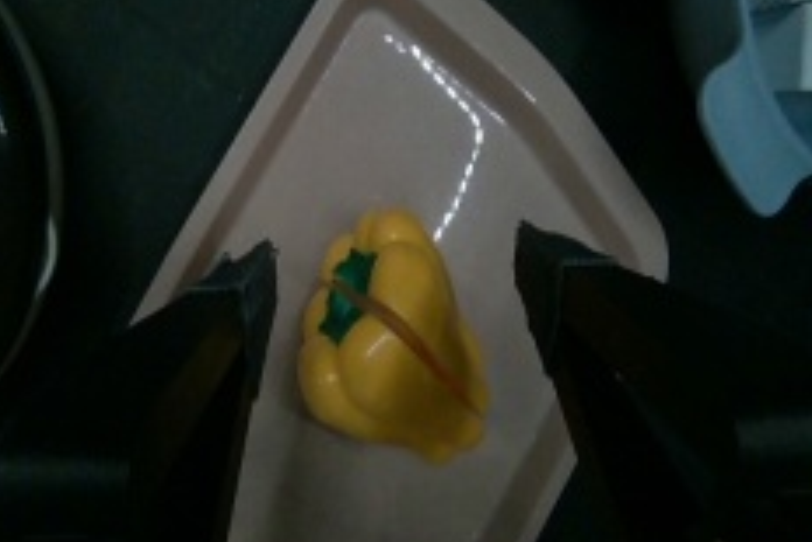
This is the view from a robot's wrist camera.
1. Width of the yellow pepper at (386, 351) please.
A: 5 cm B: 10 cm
A: 5 cm
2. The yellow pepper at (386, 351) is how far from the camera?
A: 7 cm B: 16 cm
B: 16 cm
